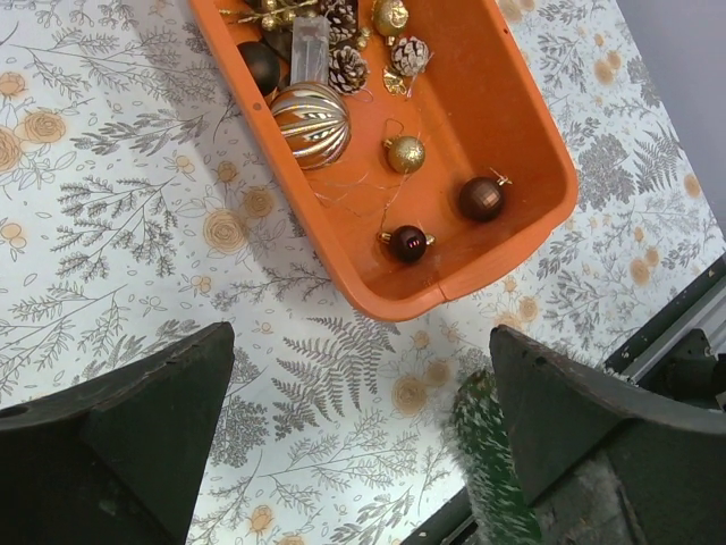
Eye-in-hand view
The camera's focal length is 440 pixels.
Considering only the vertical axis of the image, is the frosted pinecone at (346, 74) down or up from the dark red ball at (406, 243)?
up
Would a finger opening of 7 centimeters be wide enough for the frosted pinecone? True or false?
true
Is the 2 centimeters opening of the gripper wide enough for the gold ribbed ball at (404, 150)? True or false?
false
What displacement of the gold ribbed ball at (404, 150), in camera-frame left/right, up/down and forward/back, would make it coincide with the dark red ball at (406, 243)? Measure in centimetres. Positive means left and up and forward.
-0.1, -9.4, -1.4
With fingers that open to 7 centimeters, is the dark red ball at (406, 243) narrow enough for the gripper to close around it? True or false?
true
